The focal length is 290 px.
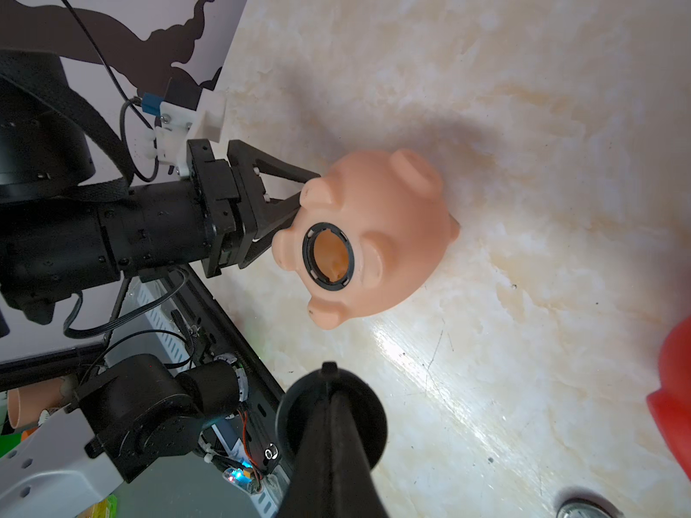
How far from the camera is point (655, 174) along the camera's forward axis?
0.614ft

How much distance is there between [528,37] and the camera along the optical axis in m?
0.22

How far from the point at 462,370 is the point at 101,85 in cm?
50.6

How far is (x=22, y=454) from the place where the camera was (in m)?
0.21

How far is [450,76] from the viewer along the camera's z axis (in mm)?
244

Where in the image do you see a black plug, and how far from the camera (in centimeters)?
[292, 420], 9.1 centimeters

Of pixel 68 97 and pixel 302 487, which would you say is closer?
pixel 302 487

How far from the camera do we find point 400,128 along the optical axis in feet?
0.86

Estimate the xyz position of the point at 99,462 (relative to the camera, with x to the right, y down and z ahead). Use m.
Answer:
(-0.186, 0.143, 0.213)

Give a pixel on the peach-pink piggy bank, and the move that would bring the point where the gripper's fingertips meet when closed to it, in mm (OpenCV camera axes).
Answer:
(389, 237), offset (29, -60, 72)

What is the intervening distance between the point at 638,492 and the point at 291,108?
1.323 ft

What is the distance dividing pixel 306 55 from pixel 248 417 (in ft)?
1.28

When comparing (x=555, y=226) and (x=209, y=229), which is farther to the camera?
(x=555, y=226)

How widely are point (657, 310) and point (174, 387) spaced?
0.36 meters

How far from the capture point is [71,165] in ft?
0.47

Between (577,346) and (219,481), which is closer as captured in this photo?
(577,346)

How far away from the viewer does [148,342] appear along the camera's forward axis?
0.46m

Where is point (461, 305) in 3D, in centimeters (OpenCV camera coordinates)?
(9.2, 3.5, 24.0)

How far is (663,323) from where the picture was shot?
0.19m
